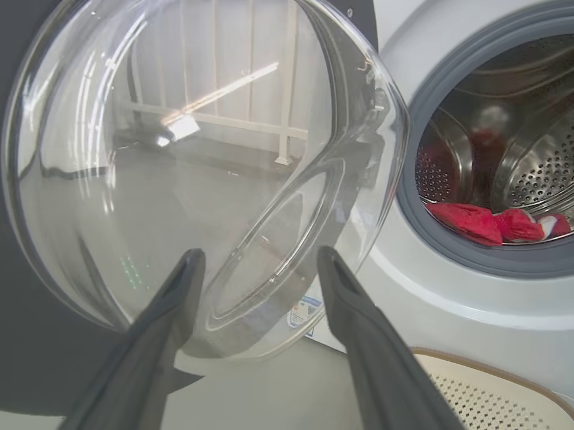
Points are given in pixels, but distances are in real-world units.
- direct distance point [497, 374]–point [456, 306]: 13 cm
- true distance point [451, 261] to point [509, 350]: 16 cm
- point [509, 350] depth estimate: 45 cm
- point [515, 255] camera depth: 44 cm
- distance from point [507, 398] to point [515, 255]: 24 cm
